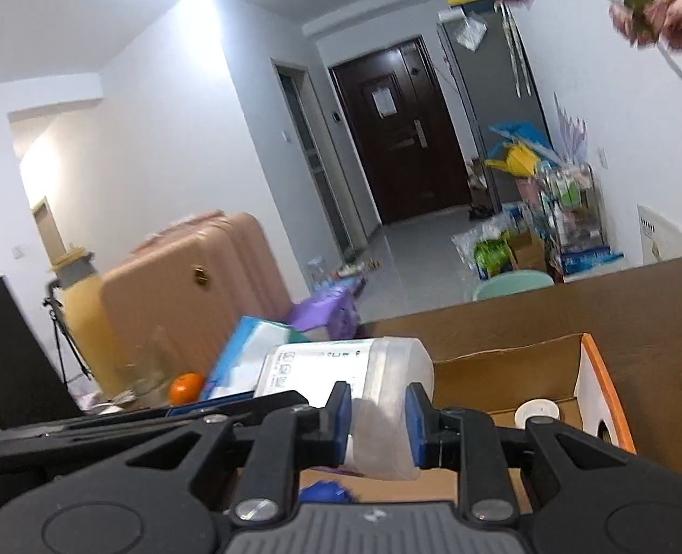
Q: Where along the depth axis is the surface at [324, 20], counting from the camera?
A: roughly 3.92 meters
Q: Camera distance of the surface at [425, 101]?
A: roughly 4.22 meters
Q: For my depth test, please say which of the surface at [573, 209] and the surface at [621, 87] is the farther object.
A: the surface at [573, 209]
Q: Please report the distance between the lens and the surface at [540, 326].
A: roughly 0.44 meters
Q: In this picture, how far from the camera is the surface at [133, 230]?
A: roughly 3.25 meters
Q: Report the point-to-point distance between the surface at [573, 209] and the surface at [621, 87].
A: roughly 0.80 meters
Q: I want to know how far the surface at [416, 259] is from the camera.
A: roughly 3.44 meters
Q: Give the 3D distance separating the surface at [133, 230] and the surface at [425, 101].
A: roughly 3.36 meters
